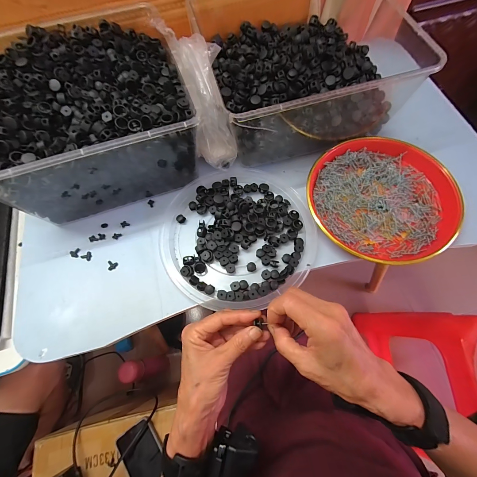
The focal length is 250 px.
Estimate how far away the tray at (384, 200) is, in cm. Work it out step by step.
Endpoints: (307, 200), (463, 200)
True span ~ 24.5 cm
Apparent span = 463 - 307 = 156 px
Depth = focal length * true span / apparent span = 250 * 24.5 / 156 = 39.3 cm
